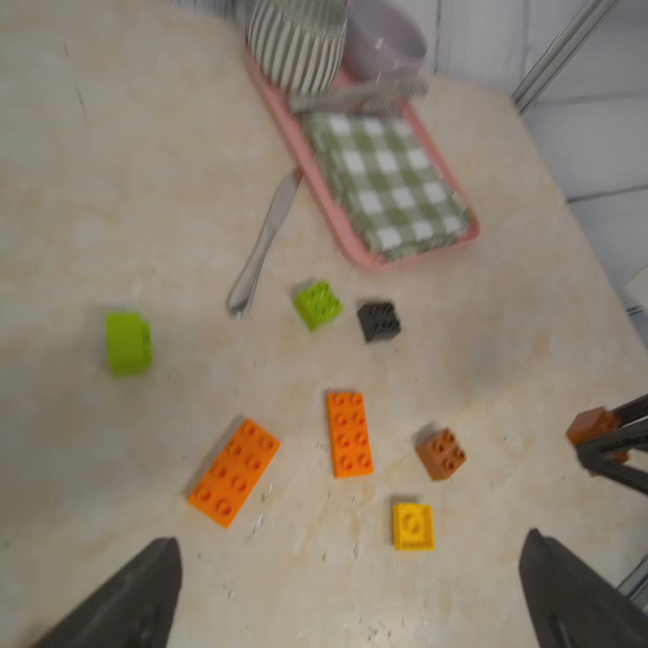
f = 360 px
Lining my fingers up with the orange brick at <235, 471> takes a sideways move of 74 millimetres left.
Lining my fingers up with the brown lego brick at <440, 453> takes a sideways move of 84 millimetres right.
The estimated depth of the orange brick at <235, 471> from the camera is 248 millimetres.
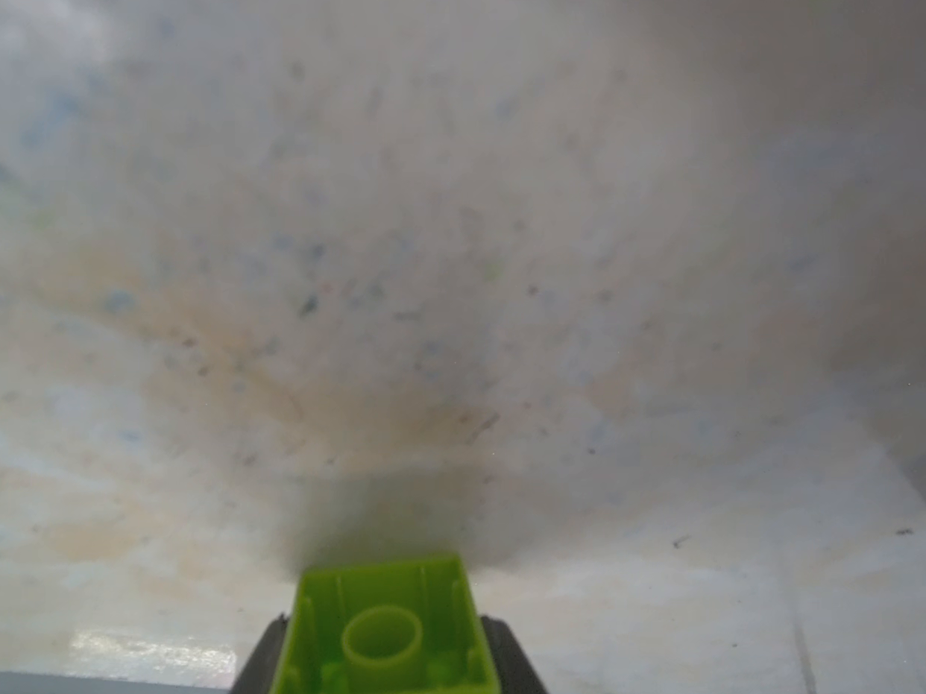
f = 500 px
Lining my fingers up with the lime green lego brick at <414, 669> takes a sideways move of 3 millimetres right.
The estimated depth of the lime green lego brick at <414, 669> from the camera is 75 millimetres.
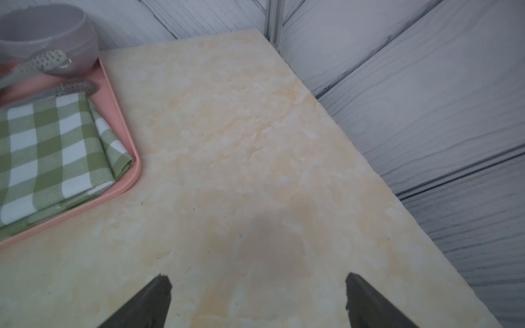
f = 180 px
Lining my fingers up with the green-checked cloth at <64, 157> takes a sideways move of 215 millimetres left.
The estimated depth of the green-checked cloth at <64, 157> from the camera is 202 millimetres.
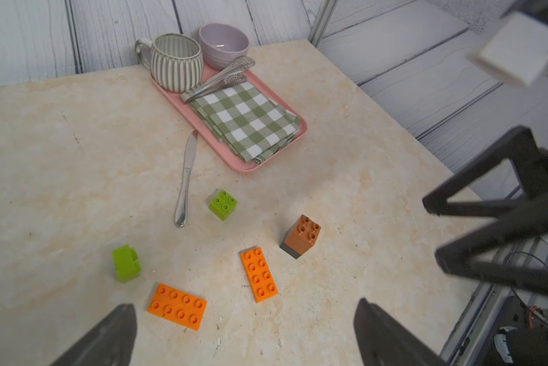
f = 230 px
Lining my fingers up with the knife at <191, 145> takes a sideways move of 87 millimetres left.
The estimated depth of the knife at <191, 145> from the camera is 419 millimetres.
